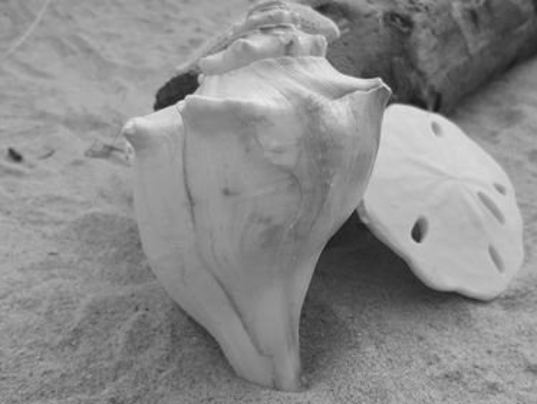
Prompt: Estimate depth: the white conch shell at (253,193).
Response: 0.420m

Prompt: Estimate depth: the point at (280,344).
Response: 0.455m

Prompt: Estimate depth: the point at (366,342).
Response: 0.485m

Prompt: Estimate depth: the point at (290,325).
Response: 0.458m

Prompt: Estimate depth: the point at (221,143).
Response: 0.415m

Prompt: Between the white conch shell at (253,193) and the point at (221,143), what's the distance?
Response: 0.023m

